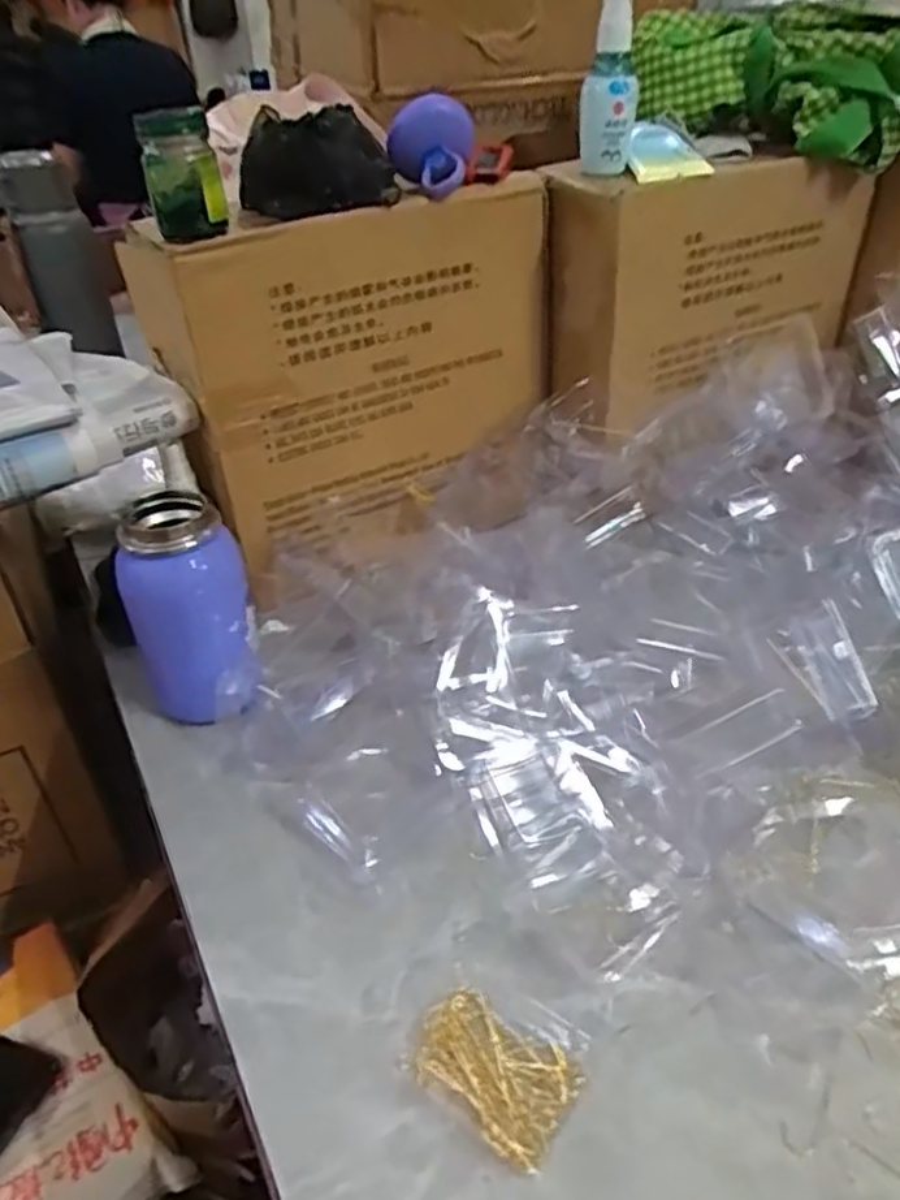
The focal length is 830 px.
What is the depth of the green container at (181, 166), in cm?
49.3
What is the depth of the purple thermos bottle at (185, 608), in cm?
52.9
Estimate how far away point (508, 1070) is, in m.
0.35
